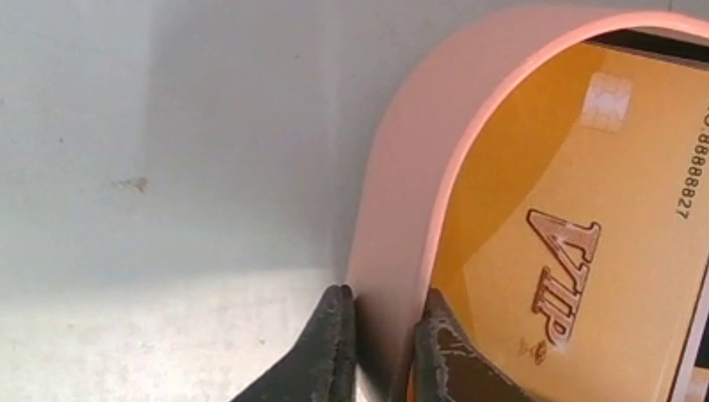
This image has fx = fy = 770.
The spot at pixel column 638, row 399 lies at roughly 0.160 m from the camera.
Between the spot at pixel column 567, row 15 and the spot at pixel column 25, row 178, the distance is 0.100 m.
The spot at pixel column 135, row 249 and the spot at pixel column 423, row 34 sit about 0.071 m from each other.
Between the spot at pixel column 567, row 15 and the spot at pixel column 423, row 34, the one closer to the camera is the spot at pixel column 567, row 15.
